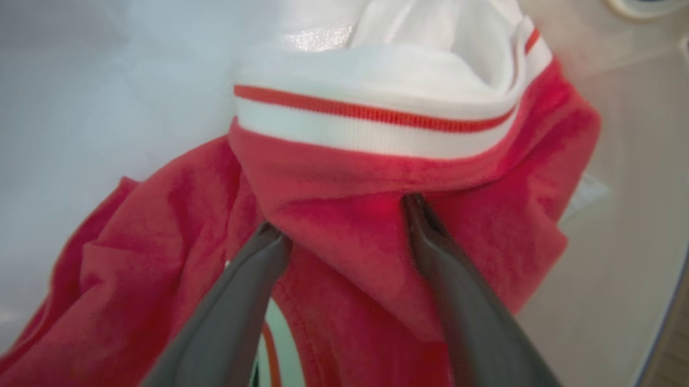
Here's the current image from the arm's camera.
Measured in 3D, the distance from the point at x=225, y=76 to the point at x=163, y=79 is 24 millimetres.
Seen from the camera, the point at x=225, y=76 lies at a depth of 111 millimetres.
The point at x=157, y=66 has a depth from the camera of 104 millimetres.
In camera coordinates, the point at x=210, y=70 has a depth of 109 millimetres.
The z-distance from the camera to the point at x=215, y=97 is 111 millimetres.
